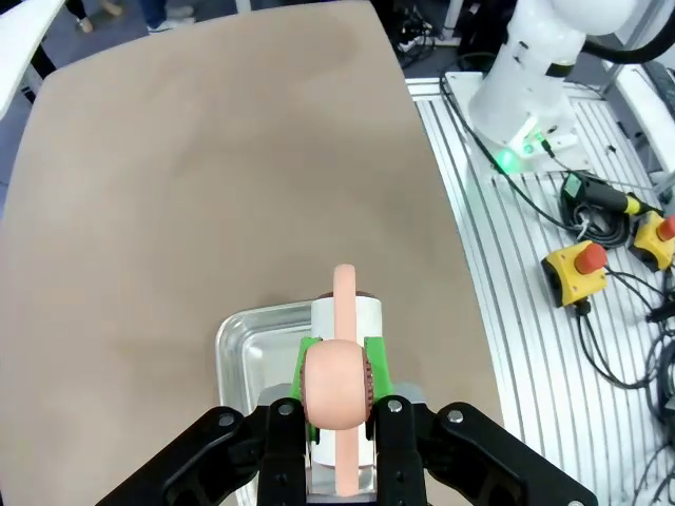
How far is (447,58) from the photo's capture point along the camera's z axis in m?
1.650

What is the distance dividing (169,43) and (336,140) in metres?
0.338

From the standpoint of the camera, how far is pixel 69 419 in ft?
1.026

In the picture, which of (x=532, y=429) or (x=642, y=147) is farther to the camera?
(x=642, y=147)

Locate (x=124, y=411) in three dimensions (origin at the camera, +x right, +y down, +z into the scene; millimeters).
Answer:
(-210, 152, 321)

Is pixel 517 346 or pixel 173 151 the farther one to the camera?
pixel 517 346

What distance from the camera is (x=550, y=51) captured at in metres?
0.412

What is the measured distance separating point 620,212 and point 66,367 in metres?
0.851

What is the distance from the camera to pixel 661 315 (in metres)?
0.431

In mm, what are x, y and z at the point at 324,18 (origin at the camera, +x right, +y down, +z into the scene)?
(-18, -371, 511)

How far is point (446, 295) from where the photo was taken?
36.7 centimetres

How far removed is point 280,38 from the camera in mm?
493

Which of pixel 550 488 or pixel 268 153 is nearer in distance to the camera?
pixel 550 488

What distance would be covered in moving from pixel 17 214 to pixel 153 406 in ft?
1.114

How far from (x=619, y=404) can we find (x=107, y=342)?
710mm

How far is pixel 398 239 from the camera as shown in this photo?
0.386 metres

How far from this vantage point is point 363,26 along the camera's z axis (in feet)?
1.652

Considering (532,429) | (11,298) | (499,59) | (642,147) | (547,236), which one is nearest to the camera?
(11,298)

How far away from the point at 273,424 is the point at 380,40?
541mm

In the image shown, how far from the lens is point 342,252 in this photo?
0.381 metres

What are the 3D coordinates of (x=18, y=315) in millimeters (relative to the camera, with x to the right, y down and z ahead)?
(-386, 69, 348)

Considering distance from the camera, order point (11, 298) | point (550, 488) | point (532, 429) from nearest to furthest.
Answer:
point (550, 488), point (11, 298), point (532, 429)

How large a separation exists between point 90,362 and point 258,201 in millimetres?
253
